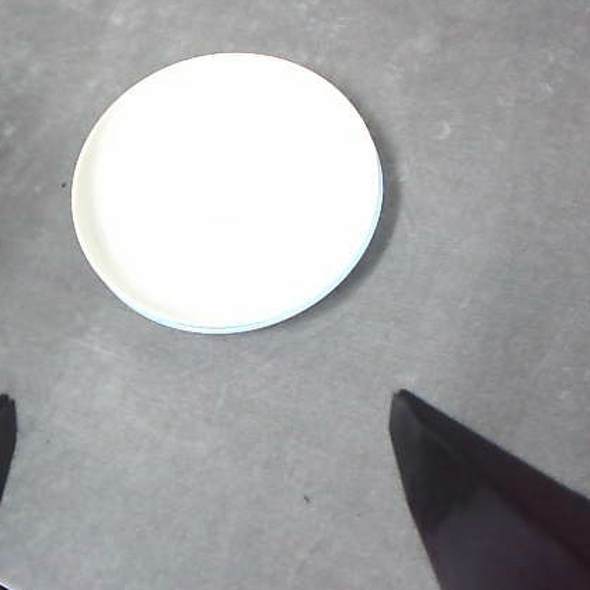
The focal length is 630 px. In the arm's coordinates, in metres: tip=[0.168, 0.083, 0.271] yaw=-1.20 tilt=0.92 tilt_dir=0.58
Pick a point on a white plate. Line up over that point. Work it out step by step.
White plate: at (229, 191)
Where the gripper would land: (329, 549)
Error right in the picture ≈ -0.045 m
Error up in the picture ≈ 0.229 m
Picture right, in the arm's axes = (cos(yaw), sin(yaw)) = (cos(-1.20), sin(-1.20)) = (0.362, -0.932)
Picture up, in the arm's axes = (-sin(yaw), cos(yaw)) = (0.932, 0.362)
Move = error right × picture right + error up × picture up = -0.045 × (0.362, -0.932) + 0.229 × (0.932, 0.362) = (0.197, 0.125) m
New position = tip + move = (0.168, 0.083) + (0.197, 0.125) = (0.365, 0.208) m
Length of the move = √(0.197² + 0.125²) = 0.233 m
Already lined up (within 0.02 m)? 0.233 ≥ 0.02, so no
